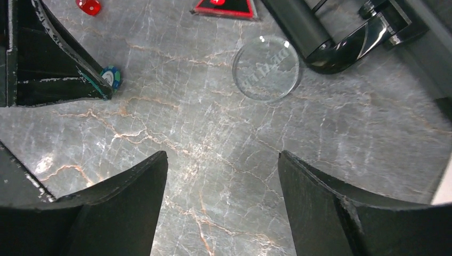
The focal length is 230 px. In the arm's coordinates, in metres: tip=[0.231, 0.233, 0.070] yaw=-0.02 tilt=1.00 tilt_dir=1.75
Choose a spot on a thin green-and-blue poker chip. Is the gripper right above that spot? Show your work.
Thin green-and-blue poker chip: pixel (110, 74)
Spot straight below the gripper: (243, 152)
Error right in the picture ≈ -0.141 m
Error up in the picture ≈ 0.082 m
Picture right, in the arm's axes = (cos(yaw), sin(yaw)) = (cos(-0.02), sin(-0.02)) = (1.000, -0.020)
Picture up, in the arm's axes = (-sin(yaw), cos(yaw)) = (0.020, 1.000)
Move = error right * picture right + error up * picture up = -0.141 * (1.000, -0.020) + 0.082 * (0.020, 1.000) = (-0.139, 0.085) m
Goal = tip + move = (0.231, 0.233) + (-0.139, 0.085) = (0.092, 0.318) m
Distance to move = sqrt((-0.139)^2 + 0.085^2) = 0.163 m
Lined up (within 0.02 m)? 0.163 >= 0.02, so no
